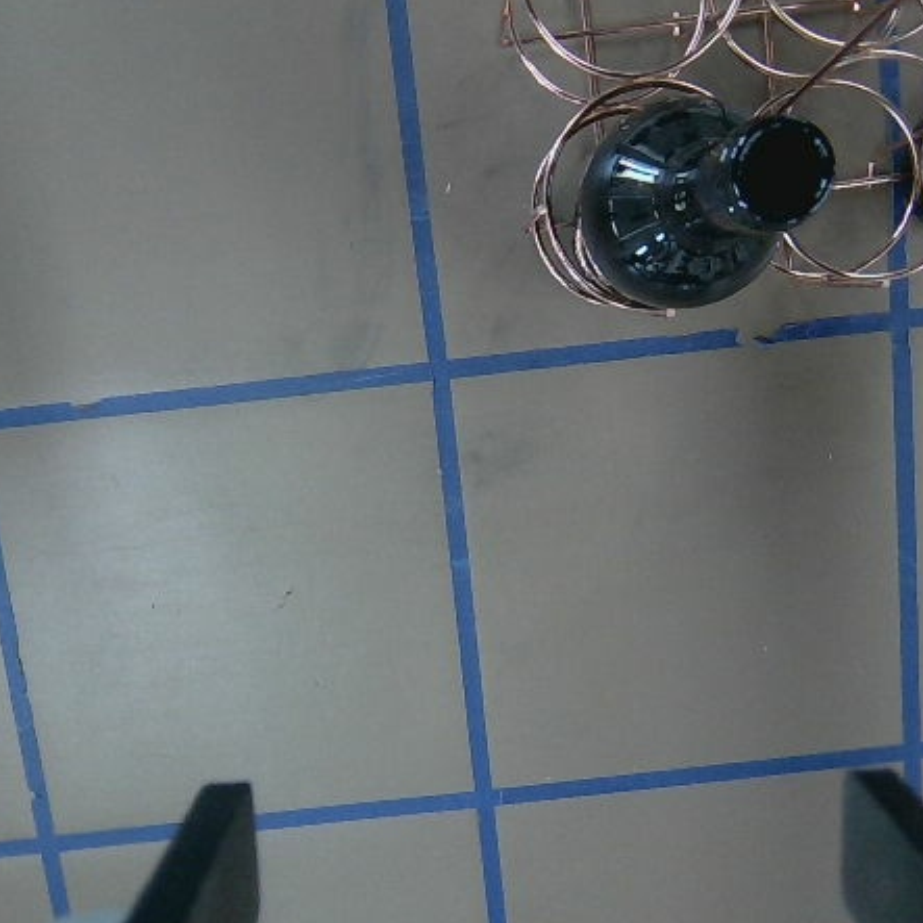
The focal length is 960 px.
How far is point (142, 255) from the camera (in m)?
0.48
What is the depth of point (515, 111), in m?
0.47
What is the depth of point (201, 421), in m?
0.50
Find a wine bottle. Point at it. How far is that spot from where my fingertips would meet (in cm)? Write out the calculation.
Where the fingertips would meet: pixel (544, 797), depth ≈ 16.0 cm
Wine bottle: pixel (690, 192), depth ≈ 28.0 cm
Ahead = object depth - fingertip depth = 28.0 - 16.0 = 12.0 cm
Right of the fingertips ≈ 5.1 cm
Down from the fingertips ≈ -13.1 cm
Distance = √(ahead² + right² + down²) = √(12.0² + 5.1² + (-13.1)²) = 18.5 cm
